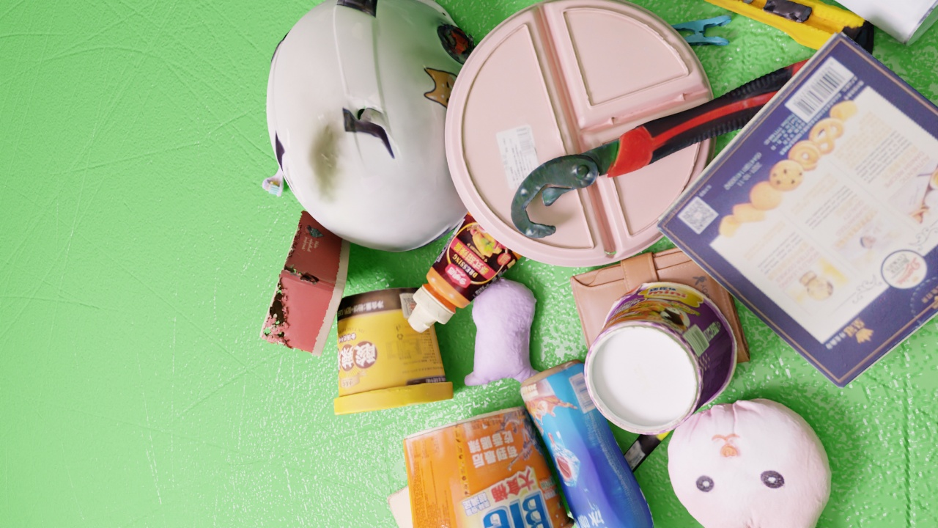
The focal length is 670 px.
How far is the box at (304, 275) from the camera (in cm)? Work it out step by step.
Opposite edges: (330, 231), (288, 347)
True span across the view ≈ 12.6 cm
Span in the image = √((330 − 288)² + (347 − 231)²) = 123 px
Distance from the camera = focal length × true span ÷ span in the image = 670 × 12.6 ÷ 123 = 68.6 cm
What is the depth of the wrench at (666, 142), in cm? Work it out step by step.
Opposite edges: (513, 223), (799, 61)
True span across the view ≈ 26.1 cm
Span in the image = √((799 − 513)² + (223 − 61)²) = 329 px
Distance from the camera = focal length × true span ÷ span in the image = 670 × 26.1 ÷ 329 = 53.2 cm
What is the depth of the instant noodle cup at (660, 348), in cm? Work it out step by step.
Opposite edges: (658, 281), (658, 434)
True span across the view ≈ 11.9 cm
Span in the image = 434 − 281 = 153 px
Distance from the camera = focal length × true span ÷ span in the image = 670 × 11.9 ÷ 153 = 52.1 cm
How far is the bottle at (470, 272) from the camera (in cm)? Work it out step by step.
Opposite edges: (493, 237), (414, 330)
True span across the view ≈ 11.4 cm
Span in the image = √((493 − 414)² + (330 − 237)²) = 122 px
Distance from the camera = focal length × true span ÷ span in the image = 670 × 11.4 ÷ 122 = 62.6 cm
